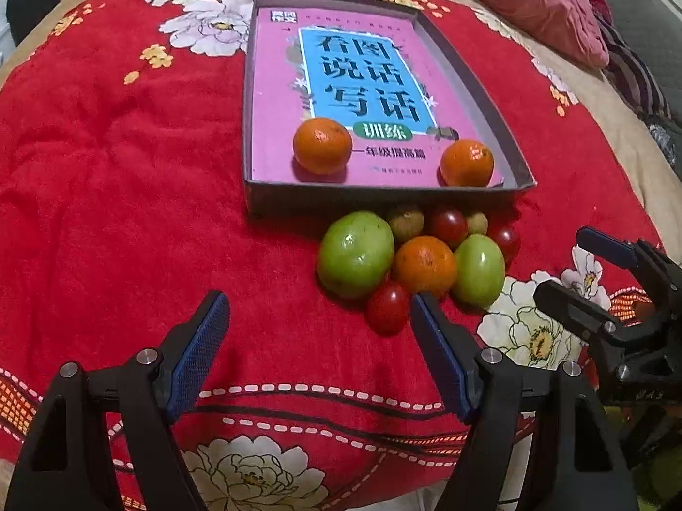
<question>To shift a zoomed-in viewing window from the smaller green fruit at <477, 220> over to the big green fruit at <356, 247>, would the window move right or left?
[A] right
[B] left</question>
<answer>[B] left</answer>
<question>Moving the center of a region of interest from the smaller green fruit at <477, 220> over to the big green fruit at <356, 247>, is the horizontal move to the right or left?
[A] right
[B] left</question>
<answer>[B] left</answer>
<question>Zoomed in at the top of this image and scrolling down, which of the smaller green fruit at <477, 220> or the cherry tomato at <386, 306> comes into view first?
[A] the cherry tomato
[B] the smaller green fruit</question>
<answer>[B] the smaller green fruit</answer>
